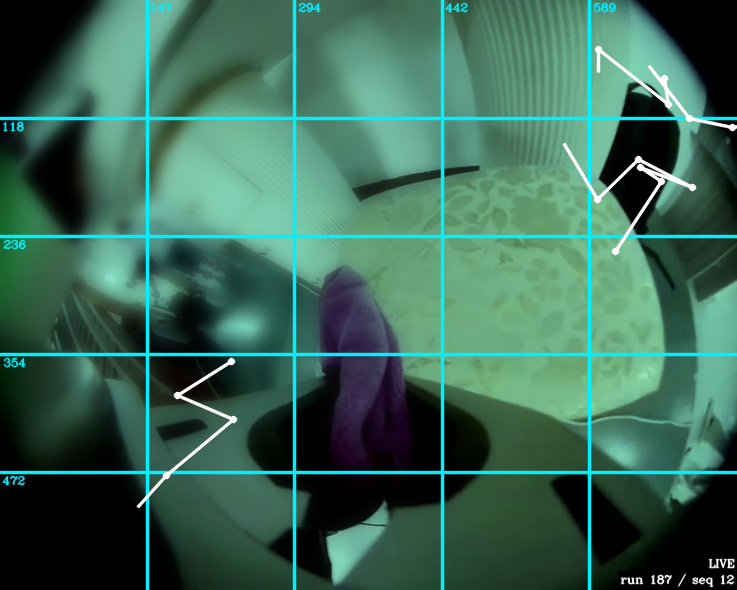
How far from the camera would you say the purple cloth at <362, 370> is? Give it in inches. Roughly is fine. 3
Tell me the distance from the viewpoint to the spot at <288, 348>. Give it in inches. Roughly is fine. 35
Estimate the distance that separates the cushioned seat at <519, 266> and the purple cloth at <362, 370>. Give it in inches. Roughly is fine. 6
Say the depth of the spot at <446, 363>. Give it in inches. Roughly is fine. 5
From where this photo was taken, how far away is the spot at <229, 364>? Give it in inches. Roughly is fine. 43
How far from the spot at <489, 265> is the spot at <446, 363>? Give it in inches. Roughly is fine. 3
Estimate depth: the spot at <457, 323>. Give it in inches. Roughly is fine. 5
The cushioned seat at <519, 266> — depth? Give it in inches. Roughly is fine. 4
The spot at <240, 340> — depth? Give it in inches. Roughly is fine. 44
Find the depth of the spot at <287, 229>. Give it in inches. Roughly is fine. 18
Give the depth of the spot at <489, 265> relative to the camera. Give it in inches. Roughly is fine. 5
